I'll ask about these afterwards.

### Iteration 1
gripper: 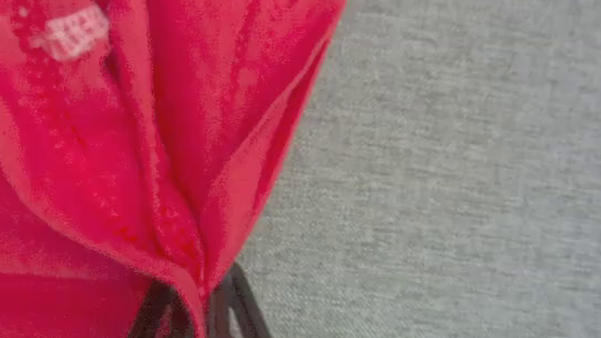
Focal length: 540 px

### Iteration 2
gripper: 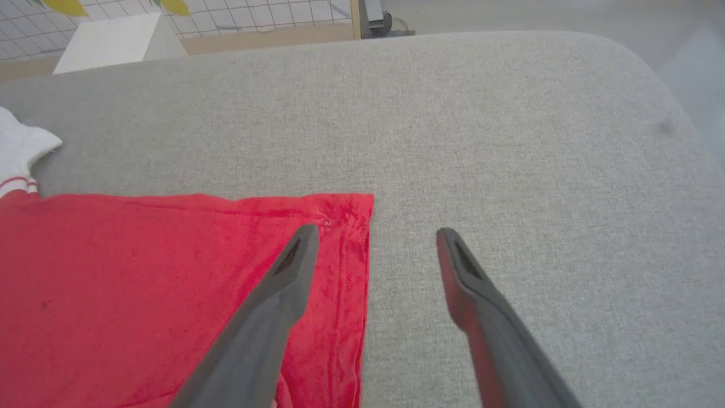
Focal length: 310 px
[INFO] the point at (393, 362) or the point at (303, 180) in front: point at (393, 362)
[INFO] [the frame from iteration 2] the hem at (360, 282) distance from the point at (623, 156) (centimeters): 24.0
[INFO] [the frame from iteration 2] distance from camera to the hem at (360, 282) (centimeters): 20.3
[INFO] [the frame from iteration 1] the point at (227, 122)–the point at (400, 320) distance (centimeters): 6.2
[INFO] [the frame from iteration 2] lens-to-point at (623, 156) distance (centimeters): 24.9
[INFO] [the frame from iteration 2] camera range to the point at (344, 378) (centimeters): 18.0
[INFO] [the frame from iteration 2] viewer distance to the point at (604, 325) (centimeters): 19.5
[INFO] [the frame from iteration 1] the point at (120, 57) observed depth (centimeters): 10.3
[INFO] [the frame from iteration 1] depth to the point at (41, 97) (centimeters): 9.7
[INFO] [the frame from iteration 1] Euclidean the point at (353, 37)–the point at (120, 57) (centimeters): 5.3
